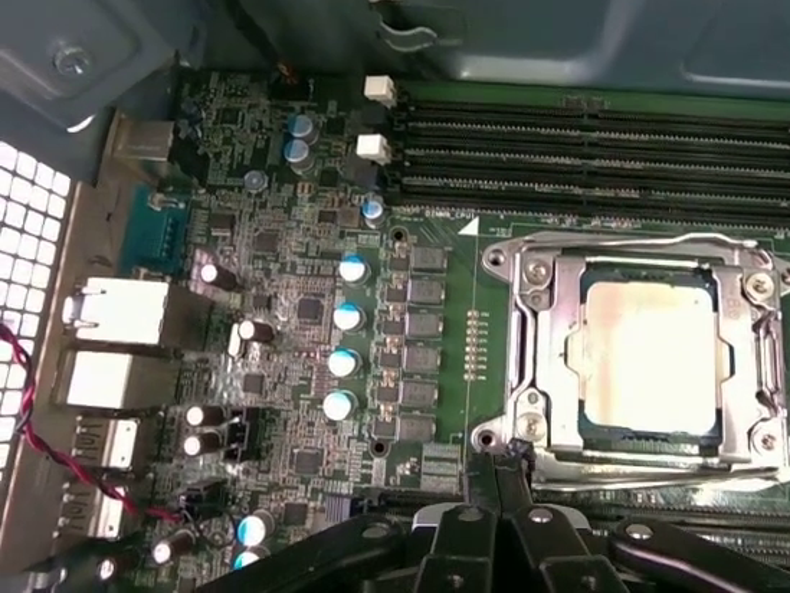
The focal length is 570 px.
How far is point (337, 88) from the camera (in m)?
0.201
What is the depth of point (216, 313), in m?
0.183
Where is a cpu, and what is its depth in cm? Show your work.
Pixel: (648, 353)
Endpoints: (566, 352), (715, 360)
Apparent size = √((715 - 566)² + (360 - 352)²) = 149 px
Actual size ≈ 4.5 cm
Distance = focal length · actual size / apparent size = 570 · 4.5 / 149 = 17.2 cm
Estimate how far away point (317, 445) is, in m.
0.173
